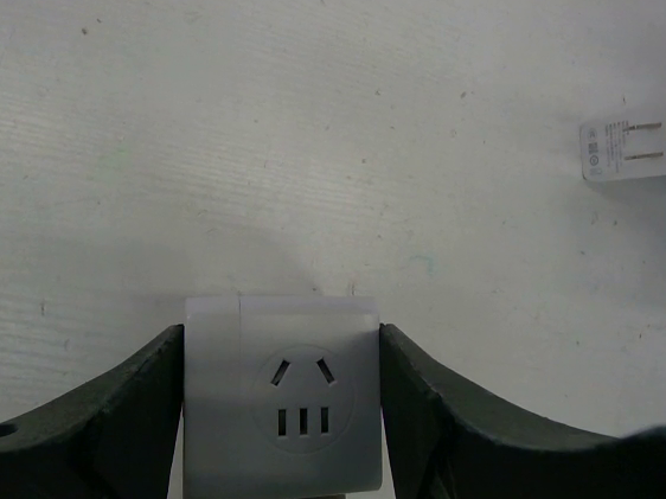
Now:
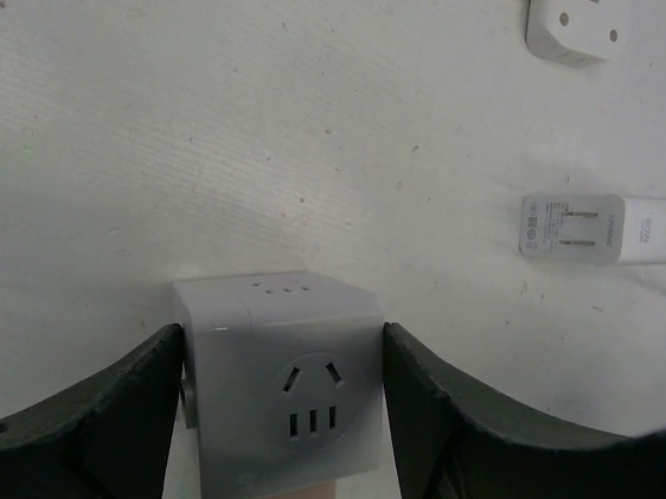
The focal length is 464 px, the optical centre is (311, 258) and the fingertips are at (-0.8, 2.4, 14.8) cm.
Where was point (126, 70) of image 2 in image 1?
[191, 69]
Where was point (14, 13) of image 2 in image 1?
[95, 37]
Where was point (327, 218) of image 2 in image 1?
[389, 174]
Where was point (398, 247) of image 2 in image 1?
[462, 192]
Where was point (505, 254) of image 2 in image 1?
[569, 185]
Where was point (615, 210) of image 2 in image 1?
out of view
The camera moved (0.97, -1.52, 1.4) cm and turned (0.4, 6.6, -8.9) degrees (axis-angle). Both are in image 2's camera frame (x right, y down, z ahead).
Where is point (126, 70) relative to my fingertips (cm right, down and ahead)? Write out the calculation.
In image 1: (191, 69)
Lens distortion: small
Corrected for the turn = (191, 69) rotated by (-0.4, -6.6, 8.9) degrees = (165, 45)
Parallax in x = 165 − 126 = 39 px
Pixels from centre = 165 − 311 = -146 px
Depth = (focal length × move right − pixels from centre × move ahead) / parallax = (464 × 0.97 − (-146) × 1.4) / 39 = (450.08 − (-204.4)) / 39 = 654.48 / 39 = 16.8 cm
Right of the camera = (x − centre x) × depth / focal length = (126 − 311) × 16.8 / 464 = -6.7 cm
Down from the camera = (y − centre y) × depth / focal length = (70 − 258) × 16.8 / 464 = -6.8 cm
Offset = (right, down, depth) − fingertips = (-6.7, -6.8, 16.8) − (-0.8, 2.4, 14.8) = (-5.9, -9.2, 2.0) cm
Between the fingers? no
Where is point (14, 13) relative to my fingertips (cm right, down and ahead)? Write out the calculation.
In image 1: (95, 37)
Lens distortion: small
Corrected for the turn = (95, 37) rotated by (-0.4, -6.6, 8.9) degrees = (67, -9)
Parallax in x = 67 − 14 = 53 px
Pixels from centre = 67 − 311 = -244 px
Depth = (focal length × move right − pixels from centre × move ahead) / parallax = (464 × 0.97 − (-244) × 1.4) / 53 = (450.08 − (-341.6)) / 53 = 791.68 / 53 = 14.9 cm
Right of the camera ≈ -9.7 cm
Down from the camera ≈ -8.0 cm
Offset = (right, down, depth) − fingertips = (-9.7, -8.0, 14.9) − (-0.8, 2.4, 14.8) = (-8.9, -10.4, 0.1) cm
Between the fingers? no
